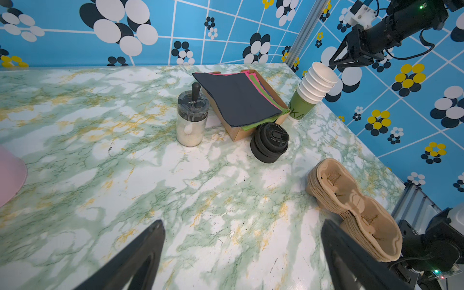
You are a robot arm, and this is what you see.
Right or left — which way should the gripper go to line up with the black sip lid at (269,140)?
A: right
B: left
A

Is the napkin box at (237,133) within 470 mm of the gripper's fingertips, taking the shortest straight path?
A: No
B: Yes
B

